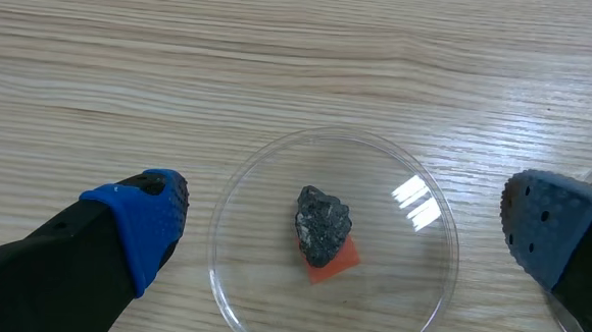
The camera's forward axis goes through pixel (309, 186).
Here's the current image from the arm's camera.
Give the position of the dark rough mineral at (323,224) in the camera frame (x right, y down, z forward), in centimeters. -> (0.5, 1.4, 15.1)
